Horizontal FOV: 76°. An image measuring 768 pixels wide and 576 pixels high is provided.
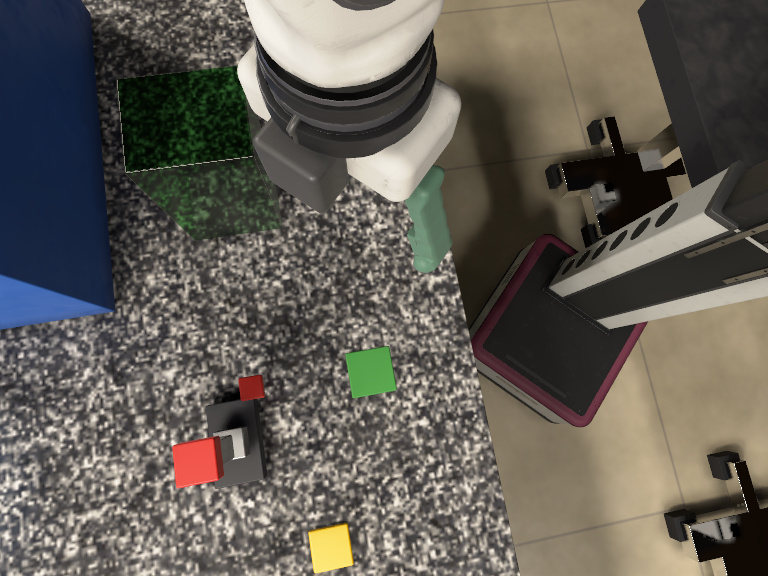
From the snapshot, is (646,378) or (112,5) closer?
(112,5)

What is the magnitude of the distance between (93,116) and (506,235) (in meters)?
1.265

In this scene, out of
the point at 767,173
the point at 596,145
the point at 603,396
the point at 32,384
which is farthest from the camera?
the point at 596,145

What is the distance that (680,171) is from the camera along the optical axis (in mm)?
1642

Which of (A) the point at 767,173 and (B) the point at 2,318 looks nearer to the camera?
(B) the point at 2,318

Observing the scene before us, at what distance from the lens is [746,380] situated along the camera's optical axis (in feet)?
5.296

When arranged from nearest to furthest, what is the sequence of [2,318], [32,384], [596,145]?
1. [2,318]
2. [32,384]
3. [596,145]

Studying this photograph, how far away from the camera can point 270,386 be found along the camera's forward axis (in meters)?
0.644

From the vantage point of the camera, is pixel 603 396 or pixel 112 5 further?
pixel 603 396

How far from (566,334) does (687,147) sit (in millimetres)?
541

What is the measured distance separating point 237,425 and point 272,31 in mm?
544

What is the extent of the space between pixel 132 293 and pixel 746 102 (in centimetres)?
121.0

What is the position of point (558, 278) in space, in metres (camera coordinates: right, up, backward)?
(0.465, 0.025, -1.311)

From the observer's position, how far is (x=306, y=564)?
0.607 meters

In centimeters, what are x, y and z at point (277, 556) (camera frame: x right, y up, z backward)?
(-13.1, -33.1, -60.6)

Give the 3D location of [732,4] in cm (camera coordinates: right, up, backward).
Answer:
(75.3, 61.3, -106.4)

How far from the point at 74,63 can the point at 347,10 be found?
69.2 centimetres

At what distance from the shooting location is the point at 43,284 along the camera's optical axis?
493mm

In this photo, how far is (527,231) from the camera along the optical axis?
1655 mm

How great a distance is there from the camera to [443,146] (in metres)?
0.217

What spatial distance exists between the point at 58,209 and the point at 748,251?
96.3 centimetres

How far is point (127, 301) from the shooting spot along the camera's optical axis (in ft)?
2.136

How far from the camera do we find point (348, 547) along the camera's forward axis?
609 millimetres
